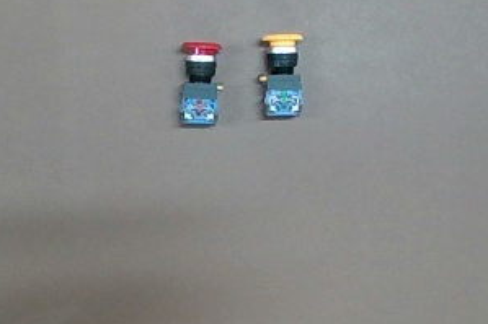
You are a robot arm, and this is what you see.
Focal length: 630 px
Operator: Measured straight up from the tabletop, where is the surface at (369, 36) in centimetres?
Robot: 0 cm
